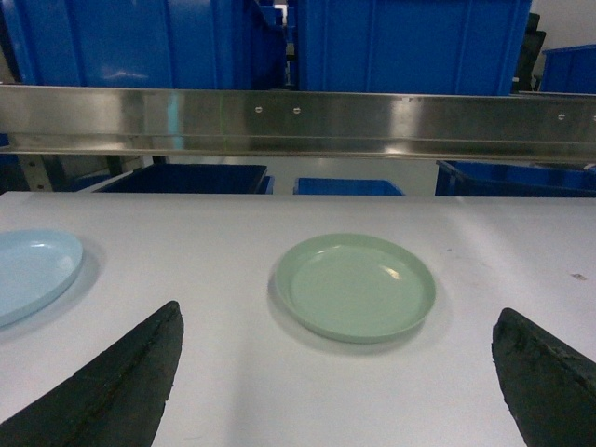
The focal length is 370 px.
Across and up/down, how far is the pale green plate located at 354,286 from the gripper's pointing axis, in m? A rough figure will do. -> right 0.05, down 0.21
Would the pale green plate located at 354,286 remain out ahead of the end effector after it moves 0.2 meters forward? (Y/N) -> Y.
